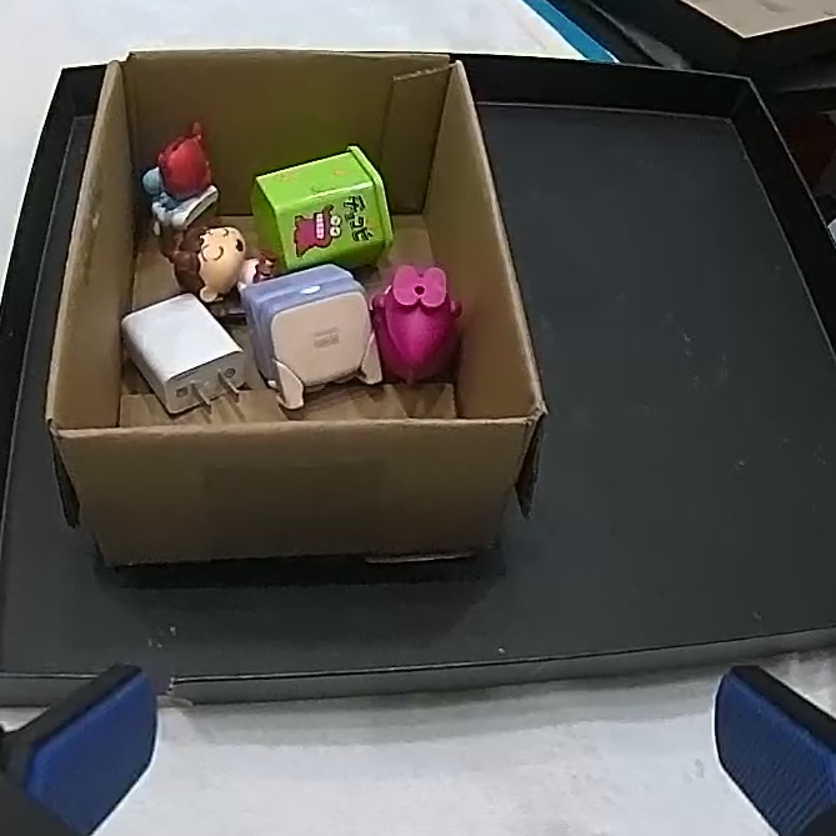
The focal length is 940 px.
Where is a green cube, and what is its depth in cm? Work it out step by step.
Pixel: (320, 210)
Endpoints: (257, 237), (385, 197)
Apparent span = sqrt((385 - 257)^2 + (237 - 197)^2) = 134 px
Actual span ≈ 5.9 cm
Distance = focal length * actual span / apparent span = 940 * 5.9 / 134 = 41.4 cm
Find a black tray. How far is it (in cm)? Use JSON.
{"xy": [736, 492], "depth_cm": 41.9}
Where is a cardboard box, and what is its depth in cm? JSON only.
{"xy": [389, 470], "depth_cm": 30.5}
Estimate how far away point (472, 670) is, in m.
0.336
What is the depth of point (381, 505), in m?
0.324
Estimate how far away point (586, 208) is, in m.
0.501
